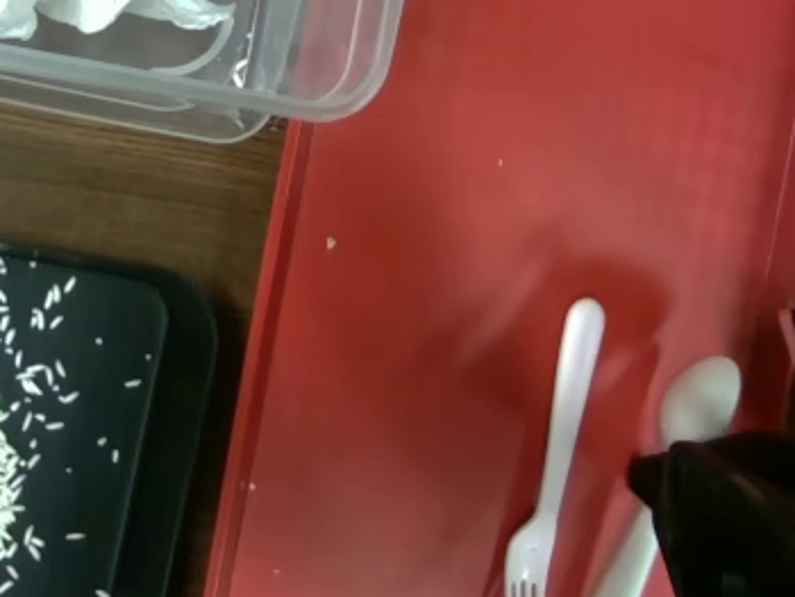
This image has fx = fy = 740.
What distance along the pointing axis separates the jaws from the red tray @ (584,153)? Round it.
roughly 25 centimetres

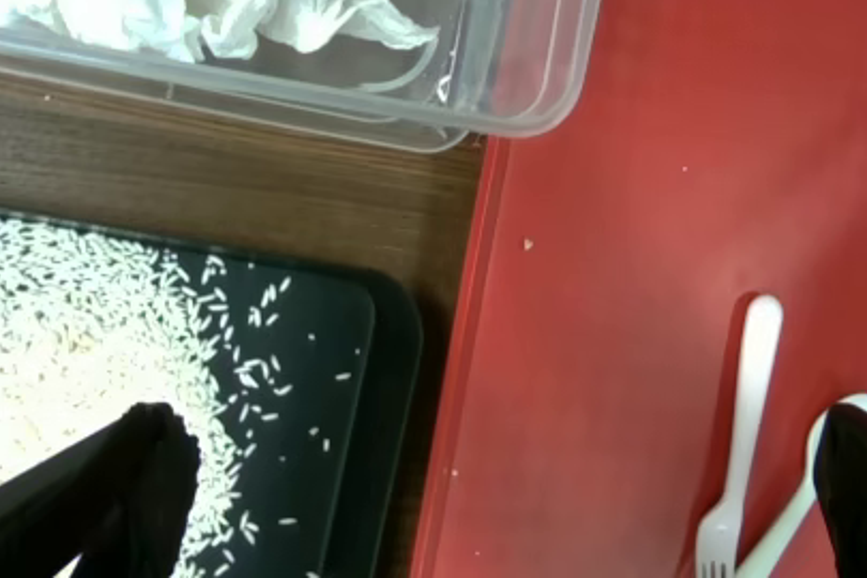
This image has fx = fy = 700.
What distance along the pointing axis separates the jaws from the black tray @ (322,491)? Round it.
roughly 13 centimetres

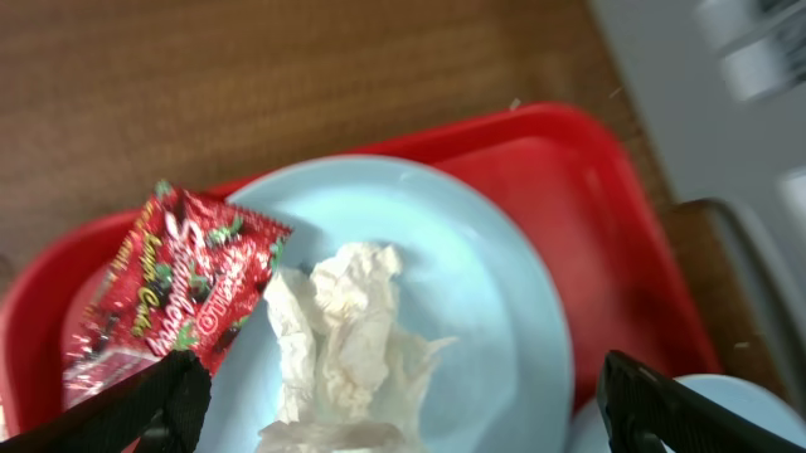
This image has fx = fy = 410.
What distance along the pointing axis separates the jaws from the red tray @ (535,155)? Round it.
roughly 15 centimetres

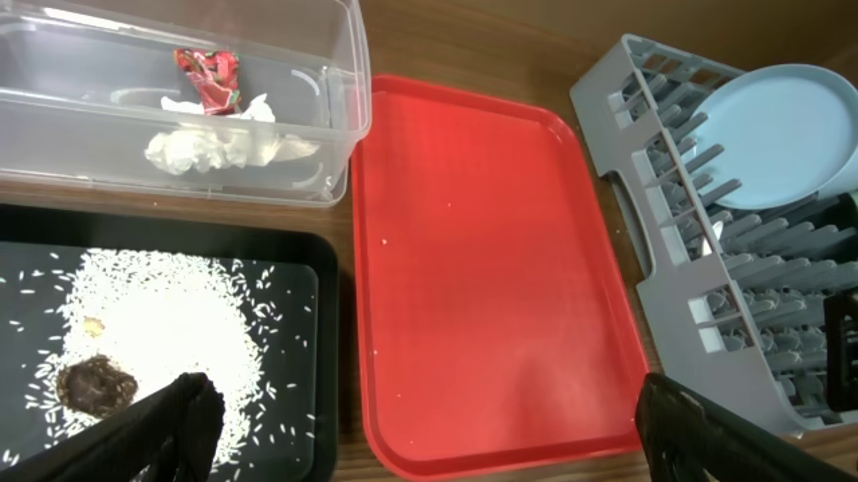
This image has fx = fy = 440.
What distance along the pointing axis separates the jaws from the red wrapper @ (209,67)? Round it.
roughly 36 centimetres

